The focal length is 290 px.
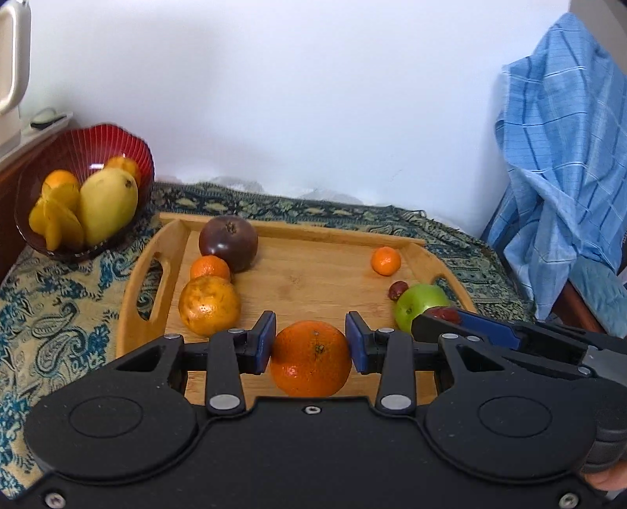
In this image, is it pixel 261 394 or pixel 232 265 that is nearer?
pixel 261 394

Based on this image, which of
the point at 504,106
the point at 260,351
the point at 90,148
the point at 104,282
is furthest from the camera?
the point at 504,106

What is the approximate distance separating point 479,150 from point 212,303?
2.117ft

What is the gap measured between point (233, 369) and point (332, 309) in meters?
0.235

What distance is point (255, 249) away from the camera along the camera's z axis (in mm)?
316

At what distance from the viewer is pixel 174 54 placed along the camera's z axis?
384 mm

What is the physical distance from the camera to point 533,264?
483 millimetres

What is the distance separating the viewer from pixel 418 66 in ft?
1.477

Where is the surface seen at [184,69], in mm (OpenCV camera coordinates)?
(-222, -309, 406)

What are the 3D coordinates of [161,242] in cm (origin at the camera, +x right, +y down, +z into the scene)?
(-16.1, -0.4, 28.4)

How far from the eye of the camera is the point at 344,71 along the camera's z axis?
1.482 feet

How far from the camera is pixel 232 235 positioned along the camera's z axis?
11.63 inches

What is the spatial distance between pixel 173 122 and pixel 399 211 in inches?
18.11

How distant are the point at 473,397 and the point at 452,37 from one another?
612mm

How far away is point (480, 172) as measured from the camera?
0.609 metres

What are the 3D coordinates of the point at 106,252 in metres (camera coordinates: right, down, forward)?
(-0.239, 0.006, 0.281)

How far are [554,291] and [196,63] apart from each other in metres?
0.811

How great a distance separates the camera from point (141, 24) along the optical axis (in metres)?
0.330

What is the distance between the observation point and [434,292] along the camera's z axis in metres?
0.269

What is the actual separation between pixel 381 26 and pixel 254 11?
22.1cm

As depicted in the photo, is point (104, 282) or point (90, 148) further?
point (90, 148)

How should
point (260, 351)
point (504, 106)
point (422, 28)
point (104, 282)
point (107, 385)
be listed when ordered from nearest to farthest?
1. point (107, 385)
2. point (260, 351)
3. point (104, 282)
4. point (422, 28)
5. point (504, 106)
